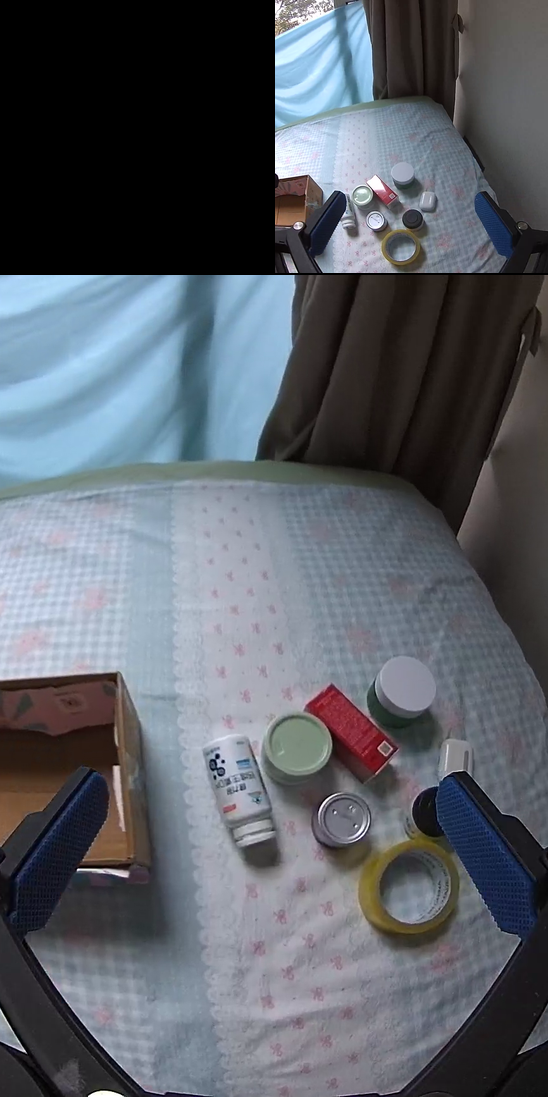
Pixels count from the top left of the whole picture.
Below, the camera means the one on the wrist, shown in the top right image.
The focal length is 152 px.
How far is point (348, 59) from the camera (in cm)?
79.5
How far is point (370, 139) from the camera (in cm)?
61.2
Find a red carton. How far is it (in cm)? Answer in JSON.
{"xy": [383, 191], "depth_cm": 42.0}
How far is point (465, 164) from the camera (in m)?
0.508
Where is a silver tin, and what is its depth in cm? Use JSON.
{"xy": [376, 220], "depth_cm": 36.4}
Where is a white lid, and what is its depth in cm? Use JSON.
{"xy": [403, 175], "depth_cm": 43.5}
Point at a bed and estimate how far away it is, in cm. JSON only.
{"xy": [434, 134], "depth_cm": 61.4}
